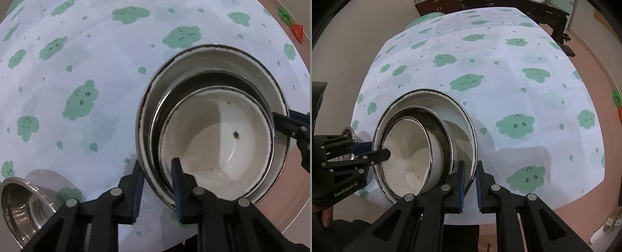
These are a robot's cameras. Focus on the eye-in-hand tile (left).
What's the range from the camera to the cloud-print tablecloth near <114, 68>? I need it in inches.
7.8in or so.
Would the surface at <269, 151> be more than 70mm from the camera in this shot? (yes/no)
Yes
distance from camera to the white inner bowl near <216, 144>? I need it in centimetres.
Roughly 15.2cm.
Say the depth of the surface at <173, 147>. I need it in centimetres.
13.5cm.
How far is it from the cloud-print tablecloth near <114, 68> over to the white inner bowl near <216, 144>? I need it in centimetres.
The distance is about 17.0cm.
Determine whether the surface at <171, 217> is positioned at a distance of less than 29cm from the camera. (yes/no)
Yes
